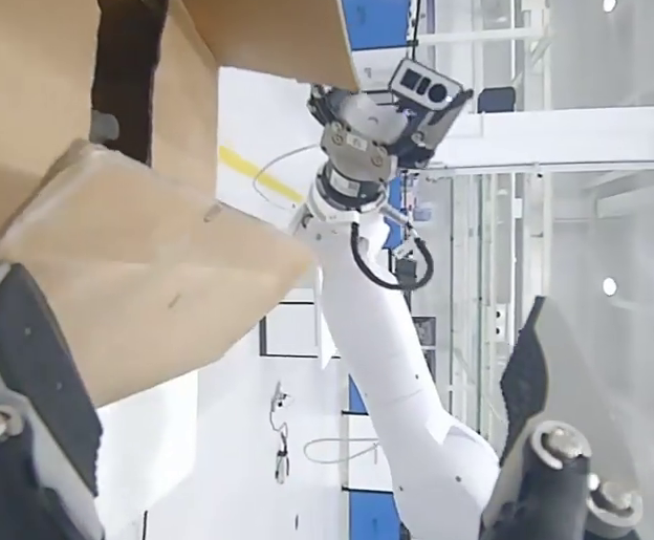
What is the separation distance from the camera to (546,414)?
92 millimetres

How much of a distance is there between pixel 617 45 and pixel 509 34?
4.035 feet

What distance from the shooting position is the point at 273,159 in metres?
3.625

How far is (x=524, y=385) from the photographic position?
4.14 inches

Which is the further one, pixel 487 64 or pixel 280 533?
pixel 487 64

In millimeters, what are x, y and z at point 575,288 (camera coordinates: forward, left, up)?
(6892, -3306, -256)

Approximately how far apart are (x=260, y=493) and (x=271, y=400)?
64.1cm

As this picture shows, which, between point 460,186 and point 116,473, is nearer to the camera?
point 116,473

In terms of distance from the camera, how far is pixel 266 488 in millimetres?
3522

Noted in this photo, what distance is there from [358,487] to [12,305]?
622.7 cm

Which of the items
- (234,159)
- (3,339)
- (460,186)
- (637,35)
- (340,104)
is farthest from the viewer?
(460,186)

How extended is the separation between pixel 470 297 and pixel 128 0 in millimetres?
7422

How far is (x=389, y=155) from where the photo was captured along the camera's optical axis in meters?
0.427

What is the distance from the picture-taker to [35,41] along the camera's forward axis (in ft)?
0.583

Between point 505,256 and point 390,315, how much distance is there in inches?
280.85

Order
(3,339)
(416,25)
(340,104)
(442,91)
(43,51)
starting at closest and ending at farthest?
1. (3,339)
2. (43,51)
3. (340,104)
4. (442,91)
5. (416,25)

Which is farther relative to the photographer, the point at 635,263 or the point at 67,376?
the point at 635,263

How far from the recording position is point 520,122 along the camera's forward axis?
18.205 ft

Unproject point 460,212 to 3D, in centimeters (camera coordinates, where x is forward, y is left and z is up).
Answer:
(723.4, -187.5, 80.9)

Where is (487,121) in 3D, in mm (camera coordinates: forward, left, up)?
(5708, -1777, 1650)

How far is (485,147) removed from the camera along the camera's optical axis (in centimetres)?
569.1

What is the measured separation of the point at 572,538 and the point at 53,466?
0.268 feet

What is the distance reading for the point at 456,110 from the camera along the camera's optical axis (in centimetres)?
48.3
